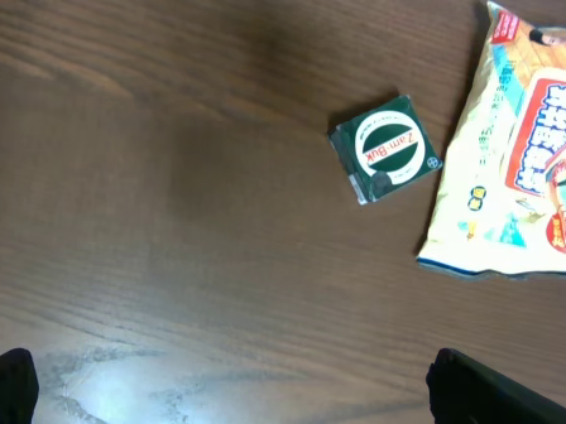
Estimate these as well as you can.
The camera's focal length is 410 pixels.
Width of the teal packet located at <382, 144> please. (Unit: meters)
Measured across, the teal packet located at <382, 144> comes to 0.066 m.

